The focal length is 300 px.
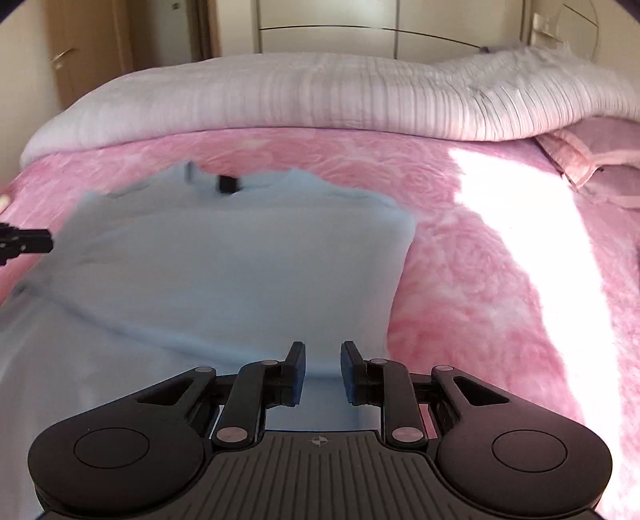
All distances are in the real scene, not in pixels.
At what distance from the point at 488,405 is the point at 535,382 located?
16.0 cm

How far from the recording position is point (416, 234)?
0.906 ft

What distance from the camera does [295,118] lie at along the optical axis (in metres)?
0.46

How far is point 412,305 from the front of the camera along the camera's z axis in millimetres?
219

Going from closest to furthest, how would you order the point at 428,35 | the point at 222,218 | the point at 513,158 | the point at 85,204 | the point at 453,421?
the point at 453,421
the point at 222,218
the point at 85,204
the point at 513,158
the point at 428,35

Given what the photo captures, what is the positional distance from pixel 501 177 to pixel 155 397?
471 millimetres

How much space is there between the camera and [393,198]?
319mm

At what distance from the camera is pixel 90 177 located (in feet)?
1.36

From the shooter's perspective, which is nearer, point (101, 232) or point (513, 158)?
point (101, 232)

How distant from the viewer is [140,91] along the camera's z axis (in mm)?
489

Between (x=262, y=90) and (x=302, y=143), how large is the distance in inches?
5.68

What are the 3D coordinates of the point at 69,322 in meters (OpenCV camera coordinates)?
(-0.227, 0.041, 0.198)

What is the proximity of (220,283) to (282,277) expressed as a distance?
0.139 ft

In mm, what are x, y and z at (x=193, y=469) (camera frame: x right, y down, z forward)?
(-23, 36, 43)

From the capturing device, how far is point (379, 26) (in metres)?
1.17

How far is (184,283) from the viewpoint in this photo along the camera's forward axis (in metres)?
0.19

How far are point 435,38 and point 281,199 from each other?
1635 mm

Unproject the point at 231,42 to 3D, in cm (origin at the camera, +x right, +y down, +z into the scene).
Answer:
(-45.8, -124.5, 116.6)

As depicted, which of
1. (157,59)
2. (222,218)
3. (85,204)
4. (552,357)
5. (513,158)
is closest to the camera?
(552,357)

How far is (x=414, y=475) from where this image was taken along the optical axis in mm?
44

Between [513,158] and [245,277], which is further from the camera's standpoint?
[513,158]

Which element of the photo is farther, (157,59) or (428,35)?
(157,59)

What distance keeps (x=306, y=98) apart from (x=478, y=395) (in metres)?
0.50
